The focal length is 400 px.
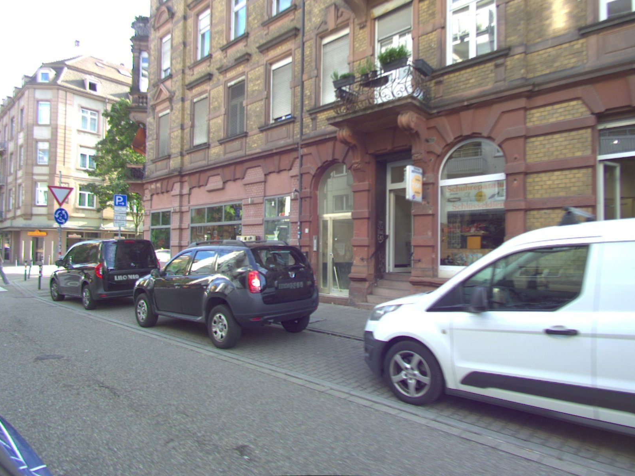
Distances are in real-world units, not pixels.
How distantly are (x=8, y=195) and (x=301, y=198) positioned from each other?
42.4 metres

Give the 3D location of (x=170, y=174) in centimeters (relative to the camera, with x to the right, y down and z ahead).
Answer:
(-638, -266, 1714)

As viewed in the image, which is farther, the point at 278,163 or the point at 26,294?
the point at 26,294

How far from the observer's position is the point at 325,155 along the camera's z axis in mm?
11019

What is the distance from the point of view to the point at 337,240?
438 inches

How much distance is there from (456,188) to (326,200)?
3.99m

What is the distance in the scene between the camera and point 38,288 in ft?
49.5

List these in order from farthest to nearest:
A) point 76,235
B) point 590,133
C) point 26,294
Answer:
1. point 76,235
2. point 26,294
3. point 590,133

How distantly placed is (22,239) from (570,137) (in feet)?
134

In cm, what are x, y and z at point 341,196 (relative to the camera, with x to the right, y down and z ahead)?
(77, -126, 1245)

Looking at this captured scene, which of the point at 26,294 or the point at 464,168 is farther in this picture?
the point at 26,294

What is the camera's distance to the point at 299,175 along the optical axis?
1168 centimetres

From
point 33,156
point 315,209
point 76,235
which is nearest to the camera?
point 315,209

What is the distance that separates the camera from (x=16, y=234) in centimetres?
3753

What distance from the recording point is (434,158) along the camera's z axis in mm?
8807

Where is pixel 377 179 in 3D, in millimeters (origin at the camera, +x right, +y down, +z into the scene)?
(1540, -1474, 10180)

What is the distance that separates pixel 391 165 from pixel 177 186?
32.5ft

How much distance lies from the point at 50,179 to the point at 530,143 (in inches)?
1531

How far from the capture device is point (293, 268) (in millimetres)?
6336

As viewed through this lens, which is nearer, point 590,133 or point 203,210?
point 590,133

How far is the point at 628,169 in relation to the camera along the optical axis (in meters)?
9.16

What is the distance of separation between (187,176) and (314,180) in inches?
284

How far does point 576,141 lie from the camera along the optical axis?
710 cm
